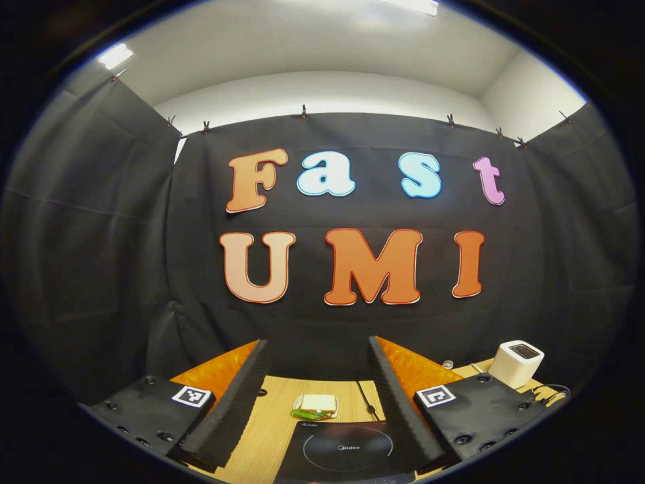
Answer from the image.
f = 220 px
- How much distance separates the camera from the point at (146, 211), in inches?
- Roughly 24.8 inches.
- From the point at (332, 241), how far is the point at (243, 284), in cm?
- Best guess: 35.9 centimeters.
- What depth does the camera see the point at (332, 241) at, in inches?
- That's 27.4 inches.
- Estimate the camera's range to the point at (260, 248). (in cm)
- It's roughly 72.2 centimeters from the lens.
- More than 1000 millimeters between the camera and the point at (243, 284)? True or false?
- False.
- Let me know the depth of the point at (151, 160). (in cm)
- 66.1 centimeters or so.
